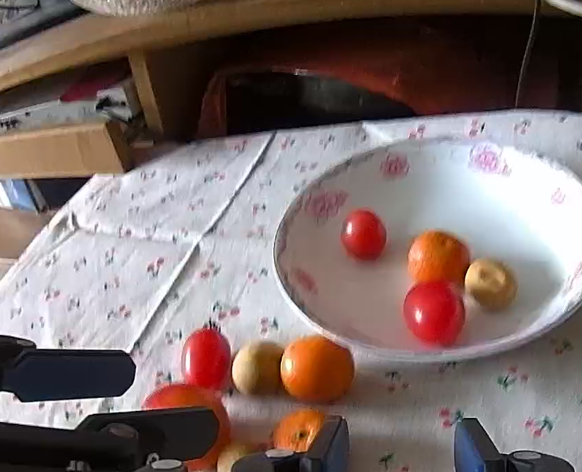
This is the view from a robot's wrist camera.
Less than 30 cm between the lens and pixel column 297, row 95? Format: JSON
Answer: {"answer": false}
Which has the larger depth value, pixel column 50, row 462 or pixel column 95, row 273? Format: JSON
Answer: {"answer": "pixel column 95, row 273"}
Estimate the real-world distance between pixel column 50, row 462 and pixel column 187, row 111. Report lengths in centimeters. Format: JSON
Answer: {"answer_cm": 43.7}
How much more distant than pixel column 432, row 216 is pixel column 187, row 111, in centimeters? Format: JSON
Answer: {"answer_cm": 20.0}
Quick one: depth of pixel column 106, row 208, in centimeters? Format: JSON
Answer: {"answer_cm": 42.3}
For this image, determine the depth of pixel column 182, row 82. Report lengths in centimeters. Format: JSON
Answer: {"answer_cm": 49.3}
